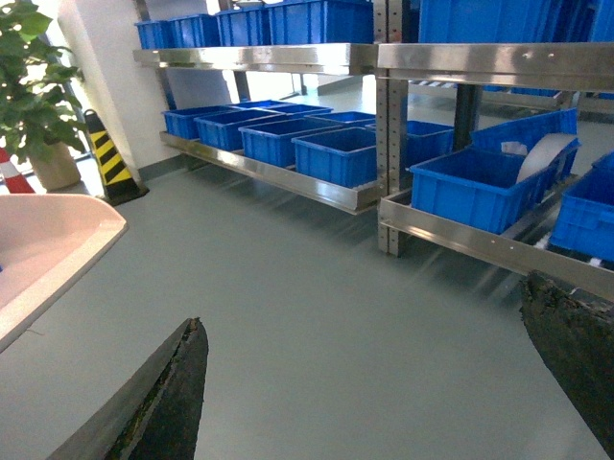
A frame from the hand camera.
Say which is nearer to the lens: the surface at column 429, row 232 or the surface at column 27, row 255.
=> Closer: the surface at column 27, row 255
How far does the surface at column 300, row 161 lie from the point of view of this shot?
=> 6.1 ft from the camera.
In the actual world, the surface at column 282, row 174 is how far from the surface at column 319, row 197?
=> It's about 0.9 ft.
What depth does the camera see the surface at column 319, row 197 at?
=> I'd say 5.8 ft.
